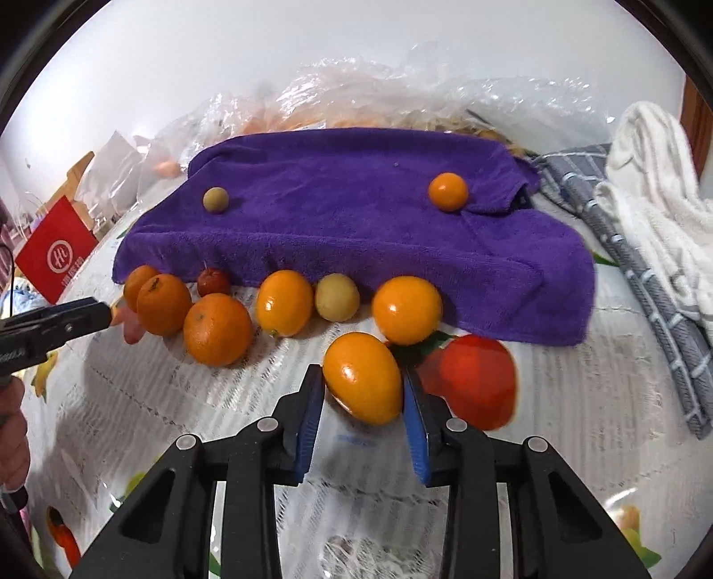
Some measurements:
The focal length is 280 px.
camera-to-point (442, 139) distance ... 9.7 inches.
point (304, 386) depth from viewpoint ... 3.9 inches.
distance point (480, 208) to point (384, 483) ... 7.4 inches.
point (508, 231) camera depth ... 6.6 inches.
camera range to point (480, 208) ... 7.3 inches.
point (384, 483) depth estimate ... 3.9 inches.
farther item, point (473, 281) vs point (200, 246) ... Point (200, 246).
